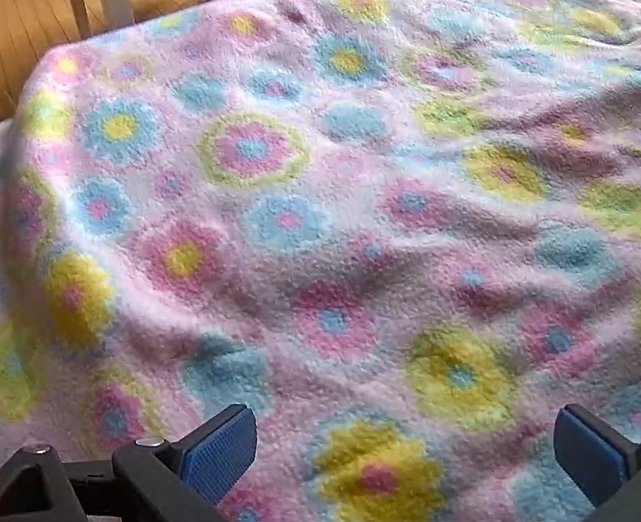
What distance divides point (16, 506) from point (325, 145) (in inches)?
11.68

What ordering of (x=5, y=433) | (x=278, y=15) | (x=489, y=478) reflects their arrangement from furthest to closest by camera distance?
(x=278, y=15)
(x=5, y=433)
(x=489, y=478)

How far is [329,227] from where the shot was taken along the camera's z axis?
283 mm

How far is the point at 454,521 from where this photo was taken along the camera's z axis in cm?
19.7

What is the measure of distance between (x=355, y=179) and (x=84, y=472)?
0.829 ft

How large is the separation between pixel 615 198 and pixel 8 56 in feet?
5.04

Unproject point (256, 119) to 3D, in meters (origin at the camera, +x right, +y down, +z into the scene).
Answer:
(-0.047, -0.098, 0.360)

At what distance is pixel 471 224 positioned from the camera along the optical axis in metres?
0.29

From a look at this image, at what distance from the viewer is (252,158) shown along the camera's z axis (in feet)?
1.09

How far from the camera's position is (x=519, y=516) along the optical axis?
0.640 feet

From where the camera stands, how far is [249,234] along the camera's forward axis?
28.6 cm

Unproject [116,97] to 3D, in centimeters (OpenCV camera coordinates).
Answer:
(-16.0, -12.4, 37.2)

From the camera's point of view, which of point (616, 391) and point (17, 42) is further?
point (17, 42)

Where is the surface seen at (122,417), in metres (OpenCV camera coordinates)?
(-0.096, 0.072, 0.231)

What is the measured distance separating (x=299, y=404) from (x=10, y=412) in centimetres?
17.2

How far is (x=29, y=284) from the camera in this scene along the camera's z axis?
0.917 feet

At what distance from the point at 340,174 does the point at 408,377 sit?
0.14m

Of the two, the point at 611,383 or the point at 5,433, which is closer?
the point at 611,383

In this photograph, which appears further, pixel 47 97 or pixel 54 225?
pixel 47 97

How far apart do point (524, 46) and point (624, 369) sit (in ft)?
1.04

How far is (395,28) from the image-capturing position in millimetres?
438

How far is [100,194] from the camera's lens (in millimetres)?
314

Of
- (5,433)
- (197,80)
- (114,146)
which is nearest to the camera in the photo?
(5,433)
